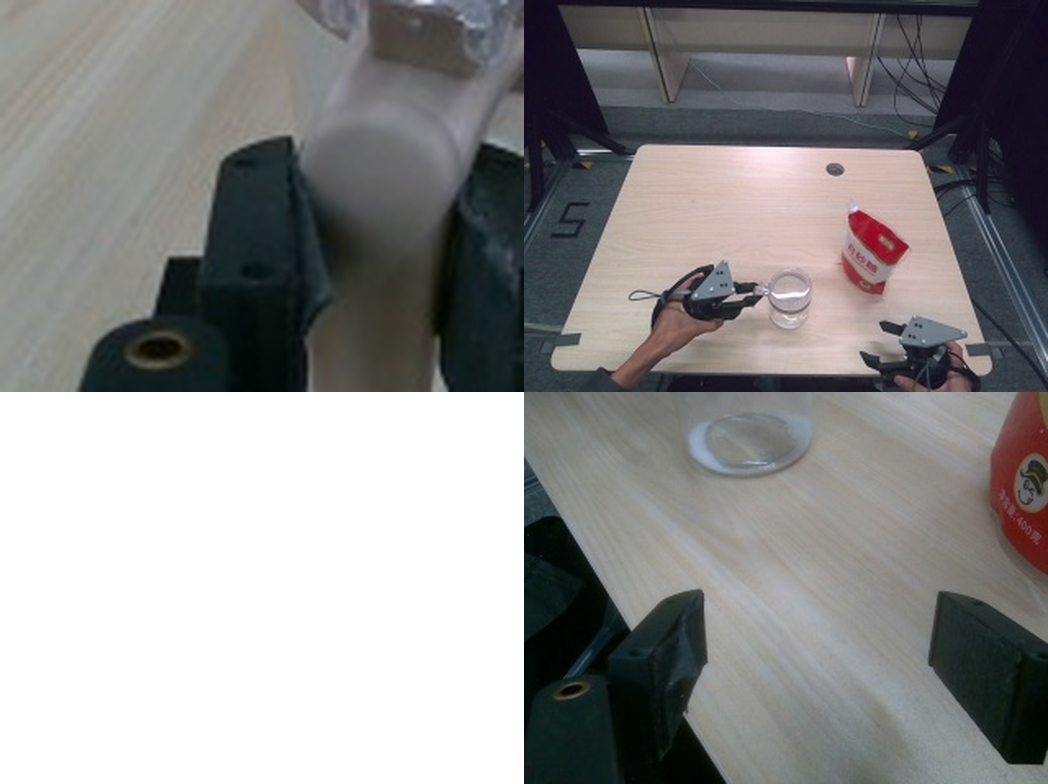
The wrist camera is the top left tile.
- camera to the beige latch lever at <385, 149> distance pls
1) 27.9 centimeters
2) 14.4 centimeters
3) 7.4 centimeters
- 3)
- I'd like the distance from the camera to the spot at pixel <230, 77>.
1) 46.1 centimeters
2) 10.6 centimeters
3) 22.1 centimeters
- 3)
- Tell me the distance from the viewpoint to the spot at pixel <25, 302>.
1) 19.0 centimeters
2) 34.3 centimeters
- 1)
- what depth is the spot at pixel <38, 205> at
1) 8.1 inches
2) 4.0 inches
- 1)
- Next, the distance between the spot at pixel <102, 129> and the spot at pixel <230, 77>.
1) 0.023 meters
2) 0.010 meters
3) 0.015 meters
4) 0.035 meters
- 4)
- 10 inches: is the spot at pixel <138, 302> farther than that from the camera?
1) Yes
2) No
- 2)
